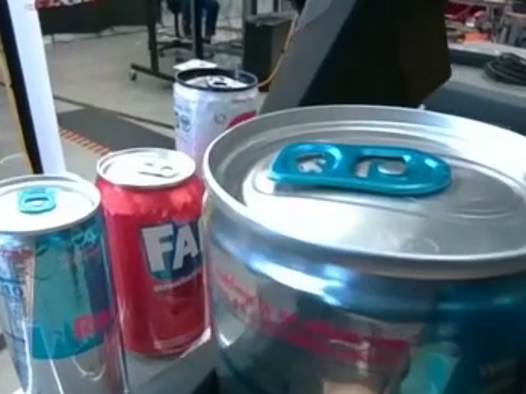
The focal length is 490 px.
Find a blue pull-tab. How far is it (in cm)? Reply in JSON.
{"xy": [381, 169], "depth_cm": 7.2}
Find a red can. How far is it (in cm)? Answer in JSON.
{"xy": [148, 184], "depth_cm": 25.7}
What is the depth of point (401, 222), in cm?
6.3
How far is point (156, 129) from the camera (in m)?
3.364
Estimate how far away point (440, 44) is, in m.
0.115
